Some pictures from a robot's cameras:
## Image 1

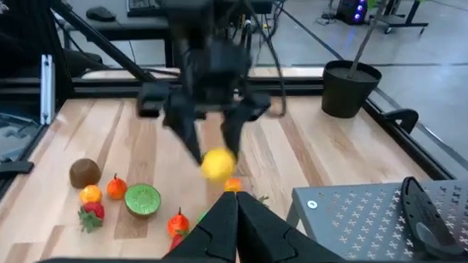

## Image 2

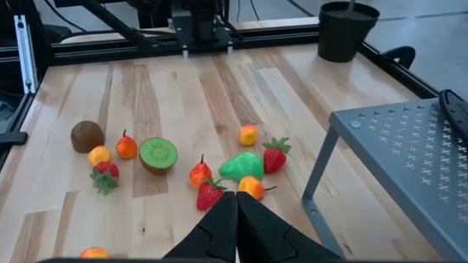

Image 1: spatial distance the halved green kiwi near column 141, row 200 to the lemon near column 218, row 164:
14 centimetres
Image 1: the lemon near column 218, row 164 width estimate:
4 centimetres
